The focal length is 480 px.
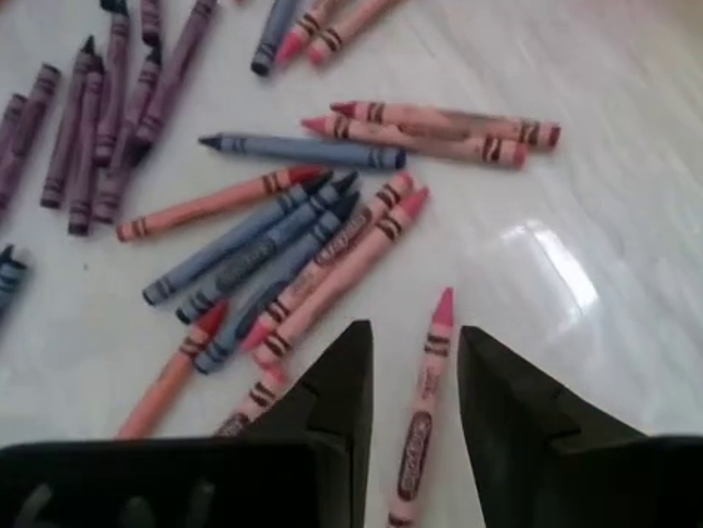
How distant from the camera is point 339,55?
0.219 metres

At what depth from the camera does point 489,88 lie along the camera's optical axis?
19.7 centimetres

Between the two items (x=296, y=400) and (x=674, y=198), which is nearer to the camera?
(x=296, y=400)

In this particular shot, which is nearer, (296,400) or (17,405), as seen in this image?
(296,400)

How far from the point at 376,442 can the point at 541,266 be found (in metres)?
0.085

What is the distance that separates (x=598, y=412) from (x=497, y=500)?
2.5 cm

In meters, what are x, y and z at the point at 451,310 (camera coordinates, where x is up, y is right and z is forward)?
(-0.016, 0.036, 0.170)

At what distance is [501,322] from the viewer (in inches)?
6.59

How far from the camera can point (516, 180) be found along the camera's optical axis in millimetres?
181

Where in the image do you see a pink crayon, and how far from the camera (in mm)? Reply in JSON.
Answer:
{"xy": [422, 415], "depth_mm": 161}

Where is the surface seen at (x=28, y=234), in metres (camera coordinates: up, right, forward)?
(0.014, -0.152, 0.233)

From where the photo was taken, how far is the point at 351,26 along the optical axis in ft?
0.708

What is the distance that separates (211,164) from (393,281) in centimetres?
10.0

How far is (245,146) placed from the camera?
0.209 m

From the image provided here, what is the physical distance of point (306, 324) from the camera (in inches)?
7.10

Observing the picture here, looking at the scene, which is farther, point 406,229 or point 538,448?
point 406,229

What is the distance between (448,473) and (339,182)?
114 millimetres

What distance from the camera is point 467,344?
92 mm
